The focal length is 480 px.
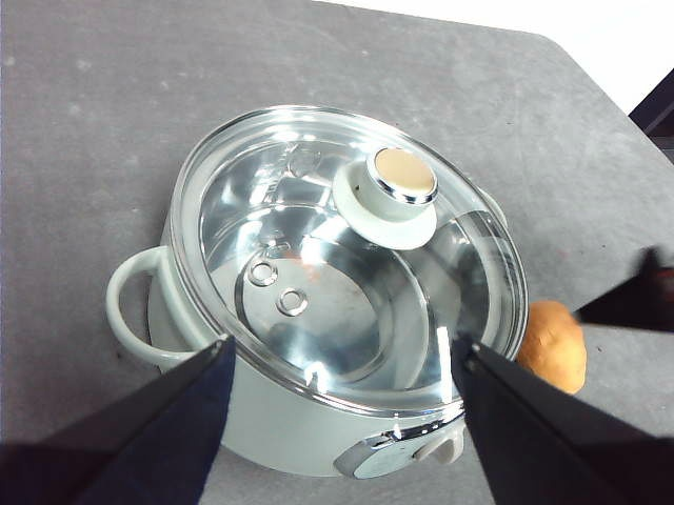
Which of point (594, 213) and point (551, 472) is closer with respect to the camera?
point (551, 472)

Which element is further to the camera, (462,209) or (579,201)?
(579,201)

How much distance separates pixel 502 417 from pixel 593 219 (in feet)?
2.19

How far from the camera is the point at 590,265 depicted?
0.62 m

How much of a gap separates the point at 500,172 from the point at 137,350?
56.4 cm

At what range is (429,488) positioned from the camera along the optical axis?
371 mm

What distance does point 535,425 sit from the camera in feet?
0.28

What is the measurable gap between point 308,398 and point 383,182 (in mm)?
120

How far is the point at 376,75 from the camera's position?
70.4cm

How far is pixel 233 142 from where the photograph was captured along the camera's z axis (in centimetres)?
32.1

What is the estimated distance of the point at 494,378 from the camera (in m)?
0.10

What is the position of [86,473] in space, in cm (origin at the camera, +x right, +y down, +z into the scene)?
(-3.6, 3.1, 6.7)

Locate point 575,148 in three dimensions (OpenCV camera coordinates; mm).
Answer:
(378, -172, 790)

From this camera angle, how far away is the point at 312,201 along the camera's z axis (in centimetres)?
40.4

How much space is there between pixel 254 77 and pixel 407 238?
1.351 ft

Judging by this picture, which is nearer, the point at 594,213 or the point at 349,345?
the point at 349,345

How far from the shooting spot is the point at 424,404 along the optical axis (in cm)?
26.0

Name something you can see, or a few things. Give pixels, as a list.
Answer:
- domed glass lid (348, 254)
